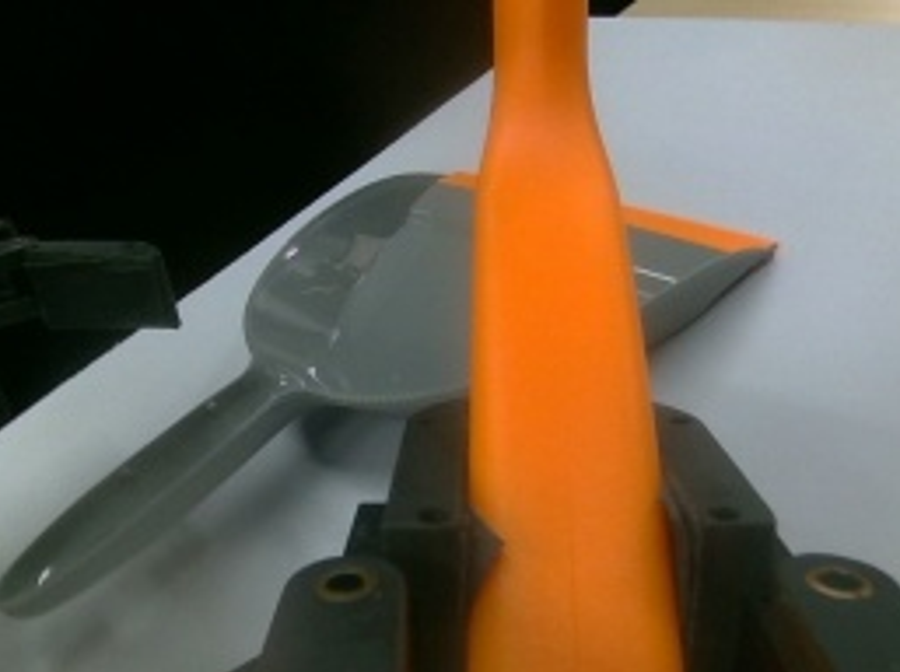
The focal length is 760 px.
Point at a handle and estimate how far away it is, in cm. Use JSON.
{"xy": [159, 481], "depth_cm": 23.1}
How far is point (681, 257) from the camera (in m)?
0.266
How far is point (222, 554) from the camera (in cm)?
25.4
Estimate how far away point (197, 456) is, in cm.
23.3
